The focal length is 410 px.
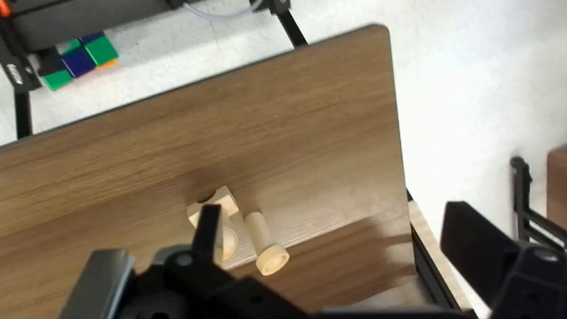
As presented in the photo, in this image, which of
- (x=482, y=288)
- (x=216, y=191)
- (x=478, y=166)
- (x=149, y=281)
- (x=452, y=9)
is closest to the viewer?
(x=149, y=281)

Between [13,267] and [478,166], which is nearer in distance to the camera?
[13,267]

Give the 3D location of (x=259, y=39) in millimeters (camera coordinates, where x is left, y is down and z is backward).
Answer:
(78, -386, -1319)

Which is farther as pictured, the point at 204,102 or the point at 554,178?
the point at 554,178

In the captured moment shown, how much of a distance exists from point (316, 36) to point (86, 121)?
97.4 cm

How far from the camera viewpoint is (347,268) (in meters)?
0.670

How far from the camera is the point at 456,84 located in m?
1.525

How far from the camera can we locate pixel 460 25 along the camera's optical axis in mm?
1429

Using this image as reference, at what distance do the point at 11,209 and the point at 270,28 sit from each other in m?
0.999

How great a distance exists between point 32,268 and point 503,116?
1673 millimetres

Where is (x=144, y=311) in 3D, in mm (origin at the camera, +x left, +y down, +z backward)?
(35, 38, -100)

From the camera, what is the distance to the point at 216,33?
1.280 meters

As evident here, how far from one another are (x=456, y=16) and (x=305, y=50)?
112.0cm

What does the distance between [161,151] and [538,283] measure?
0.464 m

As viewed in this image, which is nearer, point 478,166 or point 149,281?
point 149,281

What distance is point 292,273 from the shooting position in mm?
643

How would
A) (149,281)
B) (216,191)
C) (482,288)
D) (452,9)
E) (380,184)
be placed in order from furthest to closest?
(452,9)
(380,184)
(216,191)
(482,288)
(149,281)

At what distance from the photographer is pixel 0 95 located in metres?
1.193

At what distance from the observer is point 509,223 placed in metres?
1.919

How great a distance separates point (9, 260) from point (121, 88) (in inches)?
33.50

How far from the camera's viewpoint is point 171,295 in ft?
0.342

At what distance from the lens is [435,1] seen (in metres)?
1.368

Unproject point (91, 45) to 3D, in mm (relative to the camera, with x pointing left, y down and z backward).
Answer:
(482, -286, -1012)
